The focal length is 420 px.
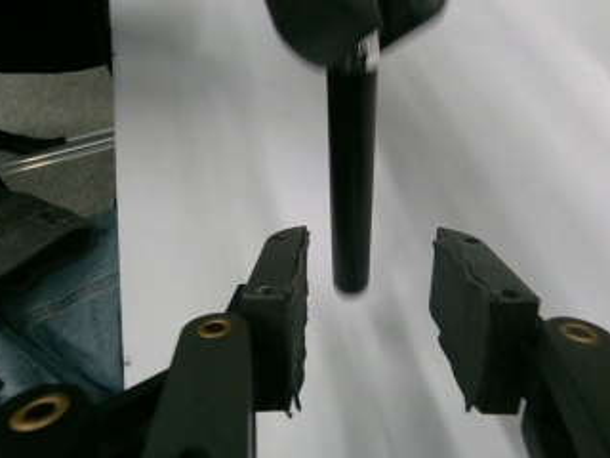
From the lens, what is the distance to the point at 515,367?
0.235 feet

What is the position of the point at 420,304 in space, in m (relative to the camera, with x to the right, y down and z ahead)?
(0.044, 0.029, 0.156)

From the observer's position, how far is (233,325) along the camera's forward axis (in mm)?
69

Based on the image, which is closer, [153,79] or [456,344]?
[456,344]

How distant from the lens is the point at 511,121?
0.199 meters

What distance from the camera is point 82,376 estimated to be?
266 millimetres

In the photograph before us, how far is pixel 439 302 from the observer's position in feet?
0.309

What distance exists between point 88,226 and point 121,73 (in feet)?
0.379

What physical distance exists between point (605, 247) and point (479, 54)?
0.423 ft

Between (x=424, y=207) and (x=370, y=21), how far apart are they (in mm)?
115

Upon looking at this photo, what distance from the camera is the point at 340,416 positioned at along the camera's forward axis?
0.140m

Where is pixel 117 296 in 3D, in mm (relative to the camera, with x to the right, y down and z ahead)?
(-127, 46, 288)

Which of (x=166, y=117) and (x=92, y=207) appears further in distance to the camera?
(x=92, y=207)

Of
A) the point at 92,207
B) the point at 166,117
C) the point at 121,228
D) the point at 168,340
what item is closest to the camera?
the point at 168,340

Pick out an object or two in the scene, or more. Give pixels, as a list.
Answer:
- handle (353, 172)

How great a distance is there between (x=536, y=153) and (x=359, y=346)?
0.123 metres

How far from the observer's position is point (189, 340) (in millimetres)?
66

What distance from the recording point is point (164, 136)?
0.224 meters
